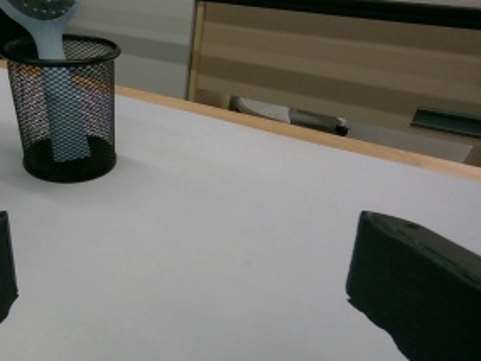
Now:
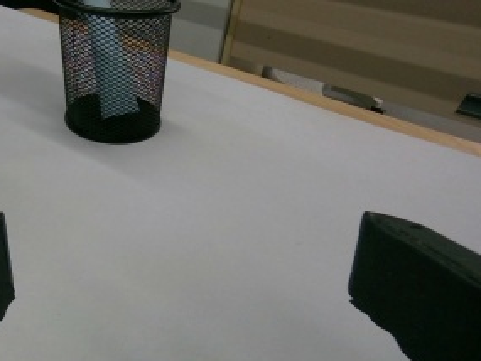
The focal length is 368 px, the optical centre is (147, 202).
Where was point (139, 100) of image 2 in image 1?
[92, 138]
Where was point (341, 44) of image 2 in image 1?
[299, 71]
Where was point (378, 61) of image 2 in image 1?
[334, 84]
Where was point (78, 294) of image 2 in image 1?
[31, 333]
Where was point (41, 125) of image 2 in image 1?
[0, 170]
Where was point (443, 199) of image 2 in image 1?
[386, 209]
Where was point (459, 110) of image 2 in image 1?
[414, 123]
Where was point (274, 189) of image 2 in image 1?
[227, 214]
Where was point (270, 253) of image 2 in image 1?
[223, 276]
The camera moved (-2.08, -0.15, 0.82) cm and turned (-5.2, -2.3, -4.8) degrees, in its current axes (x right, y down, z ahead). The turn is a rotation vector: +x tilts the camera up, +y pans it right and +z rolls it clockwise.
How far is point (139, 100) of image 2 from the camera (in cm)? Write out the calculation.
In image 1: (92, 138)
Lens distortion: small
Corrected for the turn = (92, 138) rotated by (5.2, 2.3, 4.8) degrees = (113, 100)
Parallax in x = 113 - 139 = -26 px
Pixels from centre = 113 - 147 = -34 px
Depth = (focal length * move right - pixels from centre * move ahead) / parallax = (368 * (-2.08) - (-34) * 0.82) / (-26) = (-765.44 - (-27.88)) / (-26) = -737.56 / (-26) = 28.4 cm
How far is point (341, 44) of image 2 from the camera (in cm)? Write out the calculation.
In image 1: (299, 71)
Lens distortion: small
Corrected for the turn = (299, 71) rotated by (5.2, 2.3, 4.8) degrees = (335, 44)
Parallax in x = 335 - 341 = -6 px, too small to triangulate
Depth by eye ~ 124.1 cm
